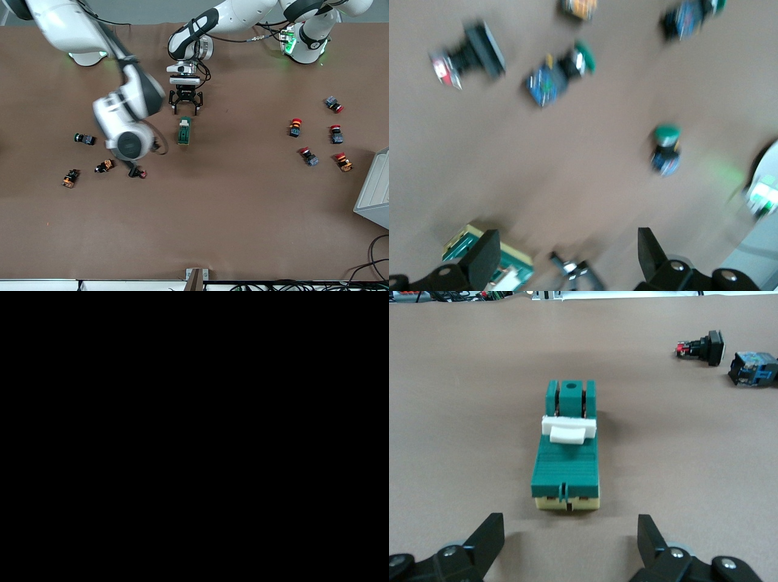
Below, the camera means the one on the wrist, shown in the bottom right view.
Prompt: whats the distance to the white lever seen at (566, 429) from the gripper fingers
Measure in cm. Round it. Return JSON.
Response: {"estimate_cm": 7}

